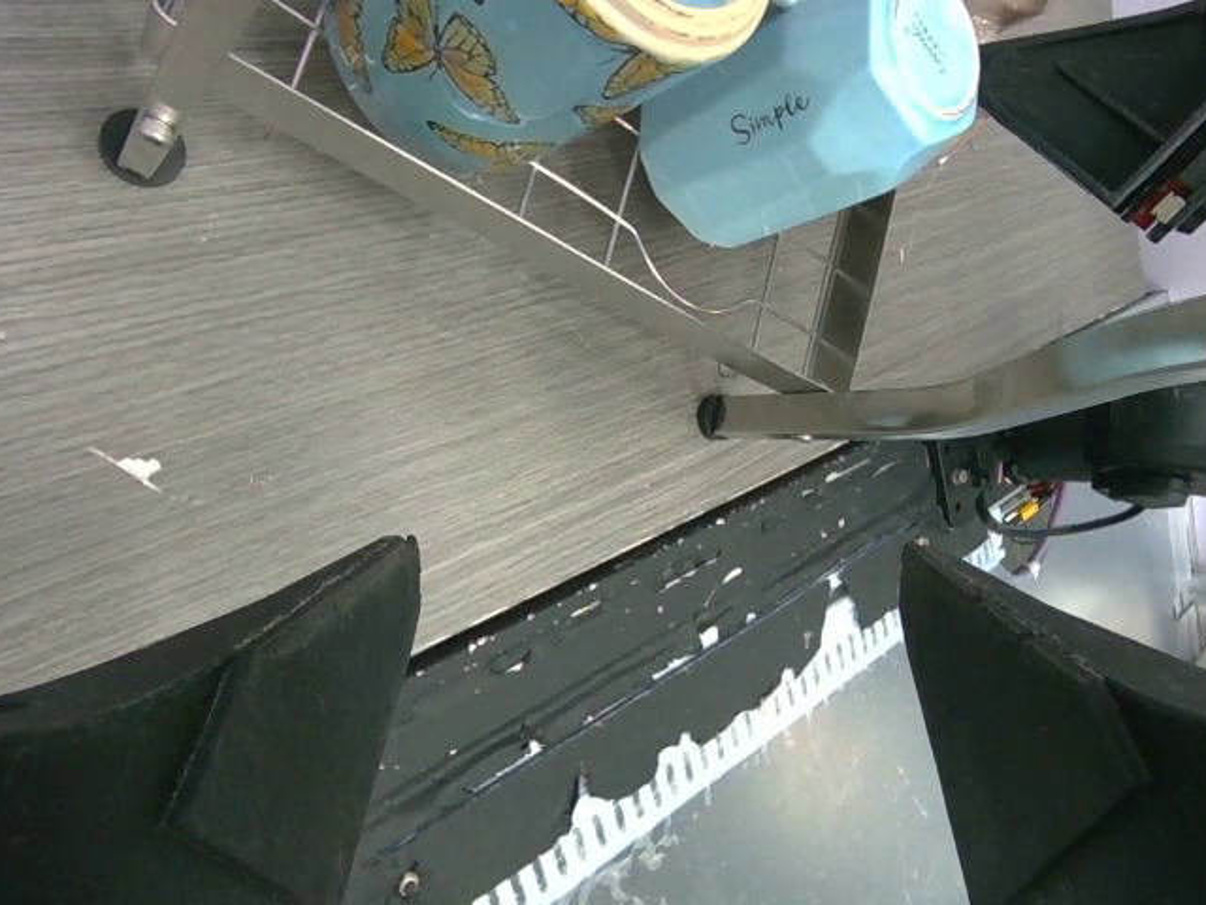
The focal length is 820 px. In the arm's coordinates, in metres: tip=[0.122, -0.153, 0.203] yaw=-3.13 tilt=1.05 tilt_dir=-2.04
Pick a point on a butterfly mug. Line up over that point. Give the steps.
Butterfly mug: at (485, 80)
Where the gripper would land: (334, 509)
Error right in the image: about 0.004 m
Error up in the image: about 0.118 m
Image right, in the arm's axes = (cos(yaw), sin(yaw)) = (cos(-3.13), sin(-3.13)) = (-1.000, -0.012)
Image up, in the arm's axes = (-sin(yaw), cos(yaw)) = (0.012, -1.000)
Move = error right * image right + error up * image up = 0.004 * (-1.000, -0.012) + 0.118 * (0.012, -1.000) = (-0.003, -0.118) m
New position = tip + move = (0.122, -0.153) + (-0.003, -0.118) = (0.119, -0.271) m
Length of the move = sqrt((-0.003)^2 + (-0.118)^2) = 0.118 m
Lined up to begin with (within 0.02 m)? 0.118 >= 0.02, so no
